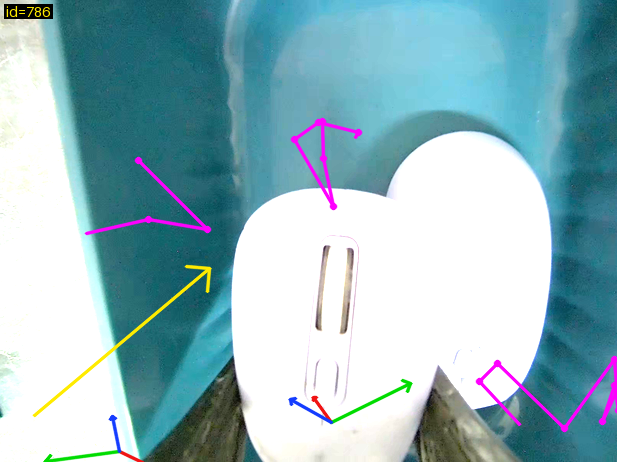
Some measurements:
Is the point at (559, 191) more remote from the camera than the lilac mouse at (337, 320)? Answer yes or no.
yes
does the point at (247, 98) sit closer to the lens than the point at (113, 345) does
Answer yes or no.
no
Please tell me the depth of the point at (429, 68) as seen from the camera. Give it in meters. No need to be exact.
about 0.10 m
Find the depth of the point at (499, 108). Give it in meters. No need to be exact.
about 0.10 m
